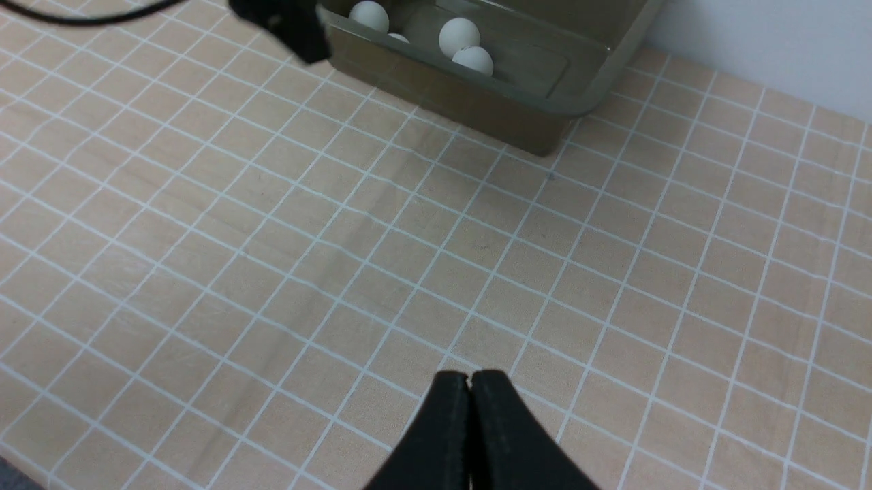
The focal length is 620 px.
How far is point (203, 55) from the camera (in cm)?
62.3
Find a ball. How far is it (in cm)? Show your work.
Location: (458, 35)
Edge pixels: (439, 44), (475, 27)
Apparent size = sqrt((475 - 439)**2 + (44 - 27)**2) = 40 px
True size ~ 3.8 cm
Distance = focal length * true size / apparent size = 620 * 3.8 / 40 = 58.9 cm
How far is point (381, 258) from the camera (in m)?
0.502
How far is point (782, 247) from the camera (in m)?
0.514
